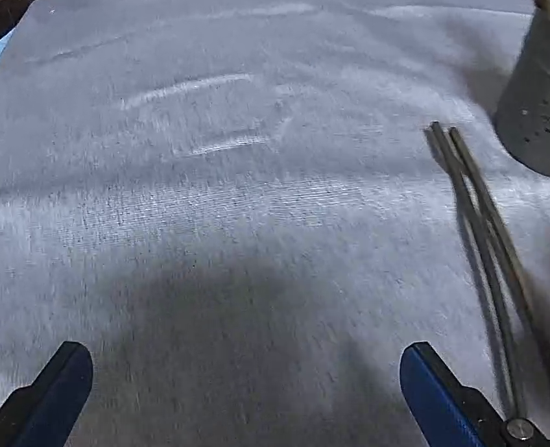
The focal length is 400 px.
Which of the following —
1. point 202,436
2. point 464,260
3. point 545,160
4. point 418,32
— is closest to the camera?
point 202,436

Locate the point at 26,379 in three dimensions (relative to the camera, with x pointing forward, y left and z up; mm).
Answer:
(142, 109, -69)

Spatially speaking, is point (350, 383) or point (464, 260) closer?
point (350, 383)

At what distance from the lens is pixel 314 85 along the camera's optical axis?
0.26m

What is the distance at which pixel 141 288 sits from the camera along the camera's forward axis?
175mm

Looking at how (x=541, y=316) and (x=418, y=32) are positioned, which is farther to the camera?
(x=418, y=32)

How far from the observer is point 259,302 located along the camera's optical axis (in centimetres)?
17.3

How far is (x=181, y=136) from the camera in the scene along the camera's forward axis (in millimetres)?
234

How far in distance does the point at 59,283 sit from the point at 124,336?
1.87 inches

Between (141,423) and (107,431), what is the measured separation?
1.5 cm

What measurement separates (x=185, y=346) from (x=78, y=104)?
0.660 ft

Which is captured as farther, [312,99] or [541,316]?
[312,99]

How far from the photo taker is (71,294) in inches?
6.76

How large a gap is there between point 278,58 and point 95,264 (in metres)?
0.20

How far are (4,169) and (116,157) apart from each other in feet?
0.28

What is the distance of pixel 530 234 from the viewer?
0.641 feet

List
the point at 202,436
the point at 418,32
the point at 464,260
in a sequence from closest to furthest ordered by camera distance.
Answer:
the point at 202,436
the point at 464,260
the point at 418,32

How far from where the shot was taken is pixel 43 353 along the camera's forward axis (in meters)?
0.15

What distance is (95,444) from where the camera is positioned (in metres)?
0.13

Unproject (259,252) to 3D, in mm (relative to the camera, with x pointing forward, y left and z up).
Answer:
(188, 7, -13)

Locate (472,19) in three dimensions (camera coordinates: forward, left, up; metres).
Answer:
(0.350, -0.216, 0.219)

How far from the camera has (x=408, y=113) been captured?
0.25 metres

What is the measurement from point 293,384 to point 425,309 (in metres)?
0.07
